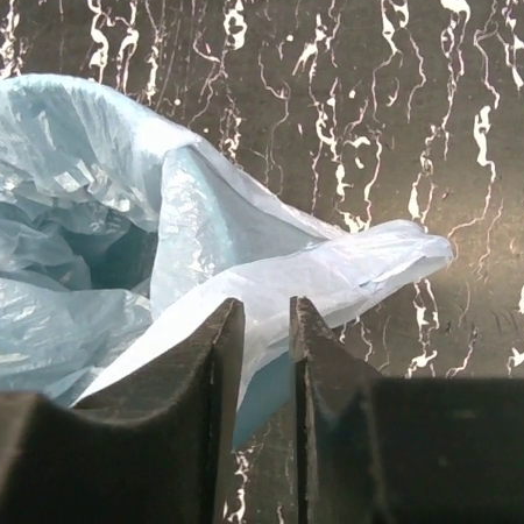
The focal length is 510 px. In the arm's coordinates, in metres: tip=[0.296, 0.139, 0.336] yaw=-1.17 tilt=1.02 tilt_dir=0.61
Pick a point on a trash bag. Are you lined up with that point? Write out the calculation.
Trash bag: at (54, 229)
Spot straight below the gripper: (395, 306)
Gap right in the picture ≈ -0.198 m
Gap up in the picture ≈ 0.052 m
Picture right, in the arm's axes = (cos(yaw), sin(yaw)) = (cos(-1.17), sin(-1.17)) = (0.390, -0.921)
Picture up, in the arm's axes = (-sin(yaw), cos(yaw)) = (0.921, 0.390)
Move = gap right × picture right + gap up × picture up = -0.198 × (0.390, -0.921) + 0.052 × (0.921, 0.390) = (-0.029, 0.203) m
New position = tip + move = (0.296, 0.139) + (-0.029, 0.203) = (0.267, 0.342) m
Length of the move = √((-0.029)² + 0.203²) = 0.205 m
Lined up (within 0.02 m)? 0.205 ≥ 0.02, so no
